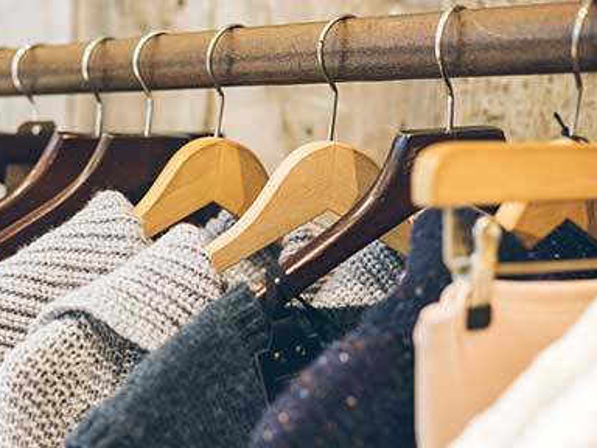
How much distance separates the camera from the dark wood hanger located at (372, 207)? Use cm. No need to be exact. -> 165 centimeters
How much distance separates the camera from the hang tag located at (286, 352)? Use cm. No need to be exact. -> 169 centimeters
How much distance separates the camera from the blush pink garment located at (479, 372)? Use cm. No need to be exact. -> 135 centimeters
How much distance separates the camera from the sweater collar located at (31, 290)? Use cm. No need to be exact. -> 169 centimeters
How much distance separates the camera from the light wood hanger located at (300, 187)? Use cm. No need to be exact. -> 174 centimeters
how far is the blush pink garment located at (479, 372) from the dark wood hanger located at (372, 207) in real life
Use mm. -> 328 millimeters
